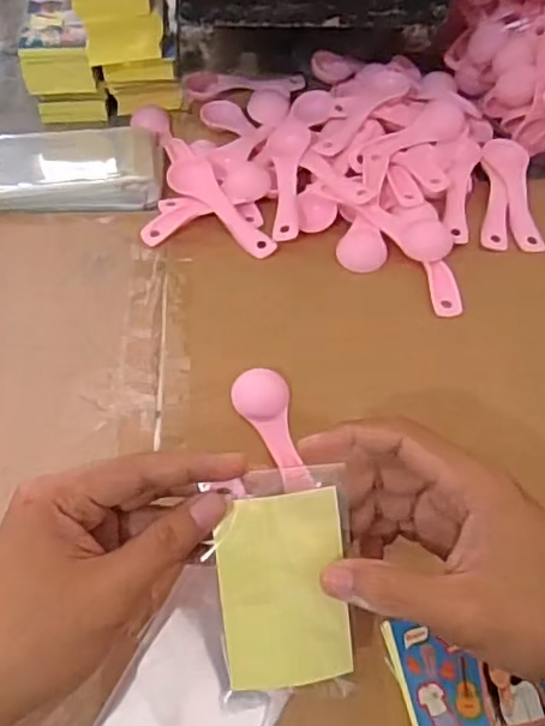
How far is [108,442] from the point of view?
1.353 ft

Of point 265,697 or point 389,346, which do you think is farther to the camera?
point 389,346

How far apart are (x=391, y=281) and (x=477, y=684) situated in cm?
26.6

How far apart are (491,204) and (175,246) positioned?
251 millimetres

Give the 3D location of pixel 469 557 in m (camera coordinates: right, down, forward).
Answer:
(0.084, 0.084, 0.301)

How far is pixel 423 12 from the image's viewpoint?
1.686 feet

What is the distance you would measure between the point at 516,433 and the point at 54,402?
29.3 cm

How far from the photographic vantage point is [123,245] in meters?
0.512

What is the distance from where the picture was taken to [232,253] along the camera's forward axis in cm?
51.3

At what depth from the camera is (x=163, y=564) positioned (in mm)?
288

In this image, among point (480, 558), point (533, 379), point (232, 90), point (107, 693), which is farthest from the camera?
point (232, 90)

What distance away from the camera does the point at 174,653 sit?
34.7cm

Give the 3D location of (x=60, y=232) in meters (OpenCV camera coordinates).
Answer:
(-0.165, -0.102, 0.517)

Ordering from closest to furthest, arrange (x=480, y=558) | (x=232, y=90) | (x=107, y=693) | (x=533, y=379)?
(x=480, y=558)
(x=107, y=693)
(x=533, y=379)
(x=232, y=90)

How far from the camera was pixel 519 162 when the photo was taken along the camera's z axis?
0.566 m

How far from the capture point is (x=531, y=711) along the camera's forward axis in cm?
34.5

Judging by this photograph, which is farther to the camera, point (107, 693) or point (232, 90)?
point (232, 90)

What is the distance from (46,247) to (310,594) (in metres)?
0.328

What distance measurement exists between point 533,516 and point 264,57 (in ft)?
1.800

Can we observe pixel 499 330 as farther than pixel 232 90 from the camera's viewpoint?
No

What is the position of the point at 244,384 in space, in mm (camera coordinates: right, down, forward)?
(-19, 14, 437)

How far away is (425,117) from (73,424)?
1.266 ft

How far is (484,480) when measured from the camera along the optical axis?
1.006ft
